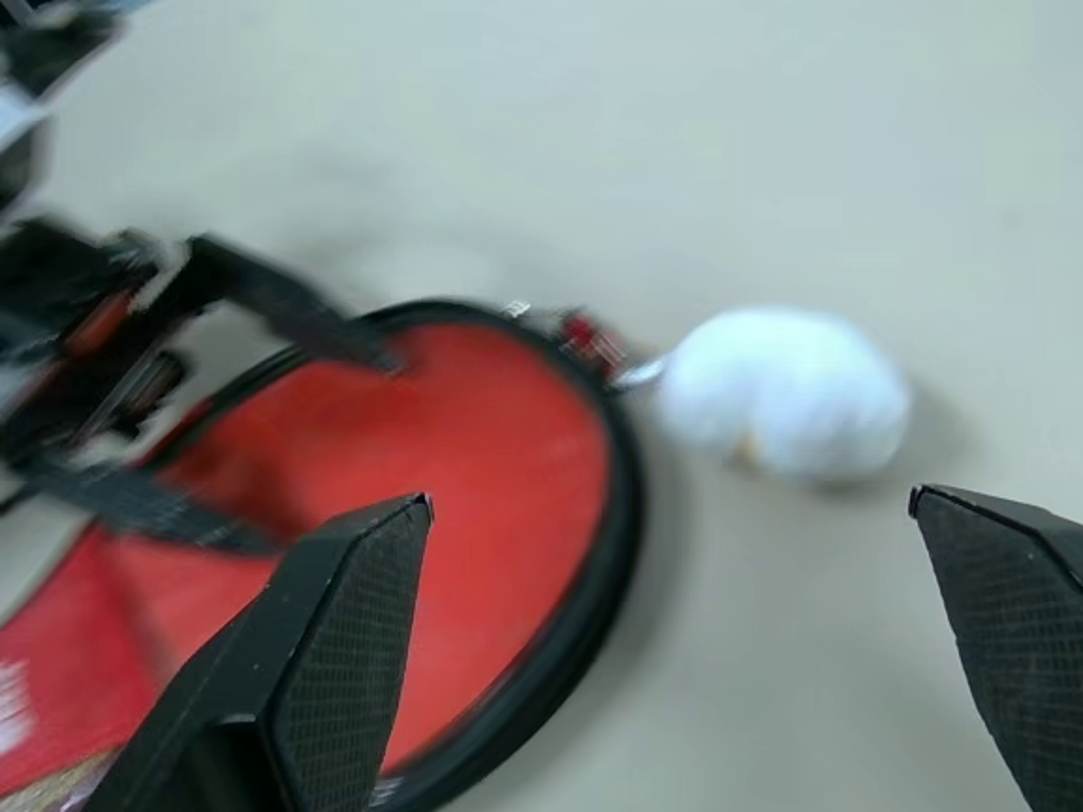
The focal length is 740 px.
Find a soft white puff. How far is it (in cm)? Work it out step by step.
Pixel: (779, 390)
Edge pixels: (659, 380), (910, 406)
Span in the image = √((910 − 659)² + (406 − 380)²) = 252 px
True span ≈ 6.5 cm
Distance = focal length × true span ÷ span in the image = 740 × 6.5 ÷ 252 = 19.1 cm
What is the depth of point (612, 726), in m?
0.180
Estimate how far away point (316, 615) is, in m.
0.068
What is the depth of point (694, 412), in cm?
19.7
